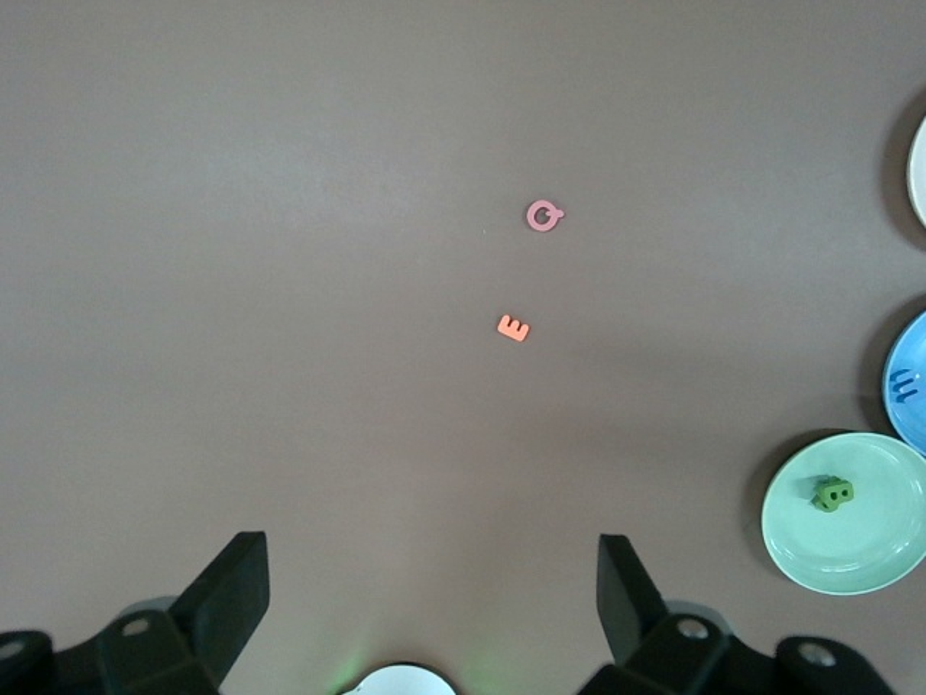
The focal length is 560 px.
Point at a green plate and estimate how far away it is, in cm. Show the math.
Pixel: (857, 549)
Endpoints: (844, 435), (844, 594)
Apparent size = 594 − 435 = 159 px
Real size ≈ 19.2 cm
Distance = focal length × real size ÷ apparent size = 560 × 19.2 ÷ 159 = 67.6 cm
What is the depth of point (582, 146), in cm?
60.0
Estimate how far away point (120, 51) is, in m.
0.60
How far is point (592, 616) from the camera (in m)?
0.69
